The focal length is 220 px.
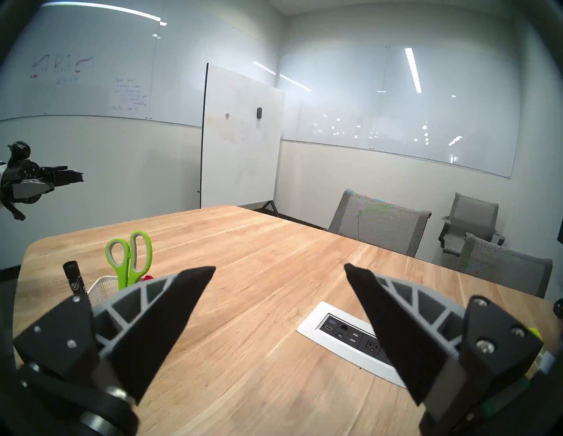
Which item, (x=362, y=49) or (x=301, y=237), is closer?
(x=301, y=237)

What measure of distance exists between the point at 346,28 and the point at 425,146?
1734mm

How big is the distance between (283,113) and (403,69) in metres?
1.504

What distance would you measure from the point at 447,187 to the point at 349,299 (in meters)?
2.176

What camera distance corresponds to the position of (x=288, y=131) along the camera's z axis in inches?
118.04

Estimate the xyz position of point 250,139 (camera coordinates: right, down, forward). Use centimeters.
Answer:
(-33.0, -85.8, 249.1)

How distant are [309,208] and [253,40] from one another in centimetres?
229.3

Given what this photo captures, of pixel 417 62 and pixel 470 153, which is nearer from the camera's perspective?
pixel 470 153

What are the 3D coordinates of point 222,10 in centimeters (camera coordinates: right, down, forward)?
(-60.6, -221.4, 197.5)

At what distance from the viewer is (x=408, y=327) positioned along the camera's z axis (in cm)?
6.4

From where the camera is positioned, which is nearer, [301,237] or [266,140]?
[301,237]

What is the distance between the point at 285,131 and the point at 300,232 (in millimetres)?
2443

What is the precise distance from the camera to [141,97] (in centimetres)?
170.0

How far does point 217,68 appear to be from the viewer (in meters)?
1.896

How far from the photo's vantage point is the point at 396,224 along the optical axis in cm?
95.6

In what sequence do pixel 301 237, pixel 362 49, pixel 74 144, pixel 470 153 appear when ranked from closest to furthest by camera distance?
1. pixel 301 237
2. pixel 74 144
3. pixel 470 153
4. pixel 362 49

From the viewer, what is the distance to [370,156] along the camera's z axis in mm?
2408

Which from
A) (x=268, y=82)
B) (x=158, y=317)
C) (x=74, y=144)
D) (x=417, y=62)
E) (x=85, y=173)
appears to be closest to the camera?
(x=158, y=317)

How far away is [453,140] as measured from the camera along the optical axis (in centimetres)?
187.6

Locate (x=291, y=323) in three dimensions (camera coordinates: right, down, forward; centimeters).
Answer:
(2.6, 22.6, 41.8)

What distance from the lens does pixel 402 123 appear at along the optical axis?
2.144 m

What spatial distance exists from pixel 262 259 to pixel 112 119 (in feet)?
6.092

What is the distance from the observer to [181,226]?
82.9 centimetres
